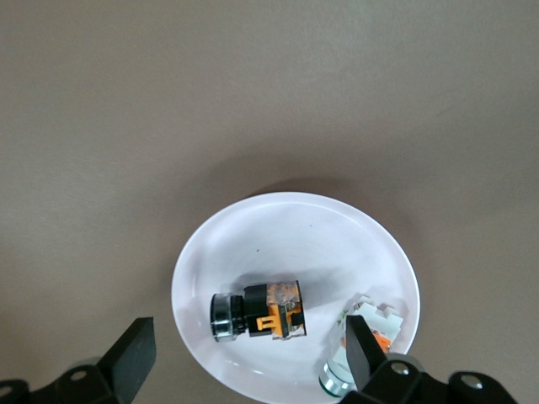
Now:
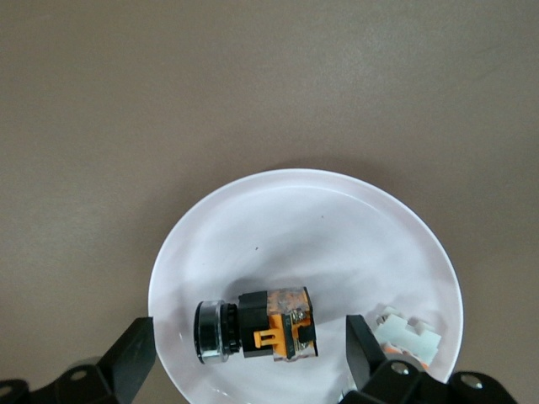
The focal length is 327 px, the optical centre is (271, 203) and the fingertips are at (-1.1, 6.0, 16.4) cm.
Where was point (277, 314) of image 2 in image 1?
[275, 304]
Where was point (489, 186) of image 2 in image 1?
[445, 201]
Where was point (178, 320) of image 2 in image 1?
[196, 306]
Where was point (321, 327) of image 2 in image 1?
[309, 312]
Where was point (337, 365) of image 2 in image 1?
[323, 340]
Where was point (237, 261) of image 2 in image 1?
[242, 260]
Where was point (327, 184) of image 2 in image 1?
[316, 202]
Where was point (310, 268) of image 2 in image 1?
[301, 265]
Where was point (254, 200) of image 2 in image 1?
[256, 213]
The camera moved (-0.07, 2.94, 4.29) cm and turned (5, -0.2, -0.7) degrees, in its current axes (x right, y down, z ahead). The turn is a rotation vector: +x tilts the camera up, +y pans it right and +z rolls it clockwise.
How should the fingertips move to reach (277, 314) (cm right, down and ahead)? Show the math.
Match in image 1: (275, 304)
Lens distortion: small
Without the rotation = (275, 304) rotated by (-5, 0.2, 0.7) degrees = (275, 336)
Disparity in y = 336 − 314 = 22 px
Pixels from centre = 336 − 203 = 133 px
Depth = (focal length × move down − pixels from centre × move ahead) ÷ disparity = (327 × 2.94 − 133 × 4.29) ÷ 22 = (961.38 − 570.57) ÷ 22 = 390.81 ÷ 22 = 17.8 cm
Right of the camera = (x − centre x) × depth ÷ focal length = (277 − 271) × 17.8 ÷ 327 = 0.3 cm
Down from the camera = (y − centre y) × depth ÷ focal length = (314 − 203) × 17.8 ÷ 327 = 6.0 cm
Offset = (right, down, depth) − fingertips = (0.3, 6.0, 17.8) − (-1.1, 6.0, 16.4) = (1.4, 0.0, 1.4) cm
If I closed now, would that point be between the fingertips? maybe
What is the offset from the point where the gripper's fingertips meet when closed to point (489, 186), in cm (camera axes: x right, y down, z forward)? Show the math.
Match in image 1: (445, 201)
Lens distortion: small
Without the rotation = (445, 201) rotated by (-5, 0.2, 0.7) degrees = (447, 232)
Disparity in y = 232 − 186 = 46 px
Pixels from centre = 232 − 203 = 29 px
Depth = (focal length × move down − pixels from centre × move ahead) ÷ disparity = (327 × 2.94 − 29 × 4.29) ÷ 46 = (961.38 − 124.41) ÷ 46 = 836.97 ÷ 46 = 18.2 cm
Right of the camera ≈ 12.3 cm
Down from the camera ≈ -1.0 cm
Offset = (right, down, depth) − fingertips = (12.3, -1.0, 18.2) − (-1.1, 6.0, 16.4) = (13.4, -7.0, 1.8) cm
If I closed now, would that point be between the fingertips? no
